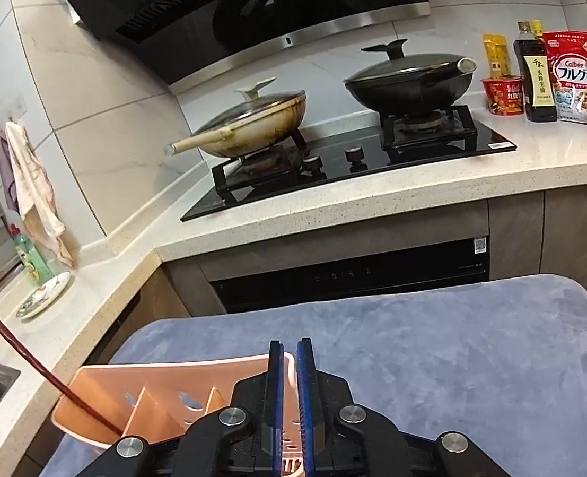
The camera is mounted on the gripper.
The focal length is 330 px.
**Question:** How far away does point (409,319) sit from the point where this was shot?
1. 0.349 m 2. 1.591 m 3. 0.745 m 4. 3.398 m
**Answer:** 1

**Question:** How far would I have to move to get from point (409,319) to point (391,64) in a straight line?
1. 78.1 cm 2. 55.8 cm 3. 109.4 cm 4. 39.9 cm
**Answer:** 2

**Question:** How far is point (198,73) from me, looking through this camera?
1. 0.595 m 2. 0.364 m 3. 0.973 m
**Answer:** 3

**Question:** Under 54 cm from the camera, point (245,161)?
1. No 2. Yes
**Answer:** 1

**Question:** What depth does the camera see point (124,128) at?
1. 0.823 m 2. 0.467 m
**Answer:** 1

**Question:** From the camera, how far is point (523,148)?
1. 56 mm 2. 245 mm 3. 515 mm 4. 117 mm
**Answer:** 3

